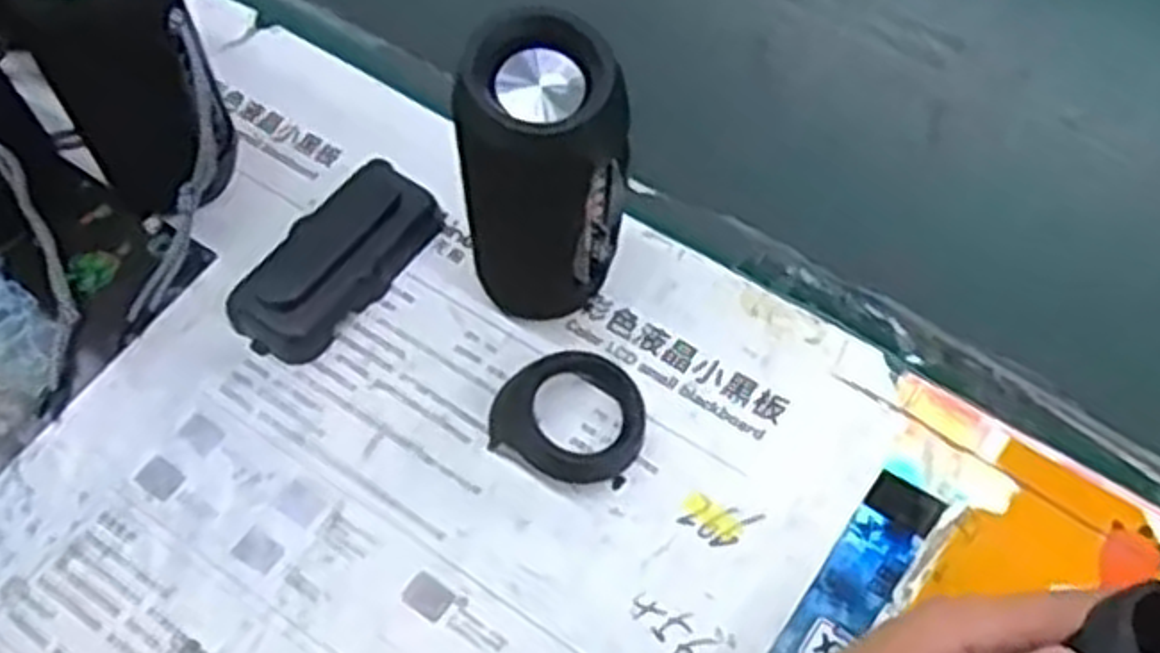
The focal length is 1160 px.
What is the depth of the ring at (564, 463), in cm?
50.8
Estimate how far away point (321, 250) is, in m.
0.54
